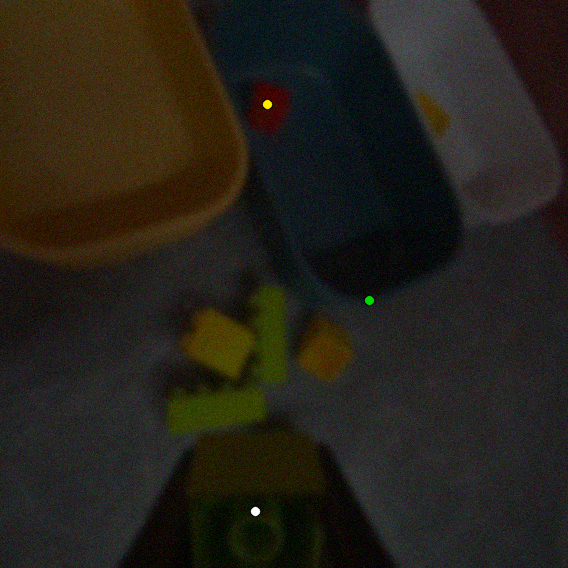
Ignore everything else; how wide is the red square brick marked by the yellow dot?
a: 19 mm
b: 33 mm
b
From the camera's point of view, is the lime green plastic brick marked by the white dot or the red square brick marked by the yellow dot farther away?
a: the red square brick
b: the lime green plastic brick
a
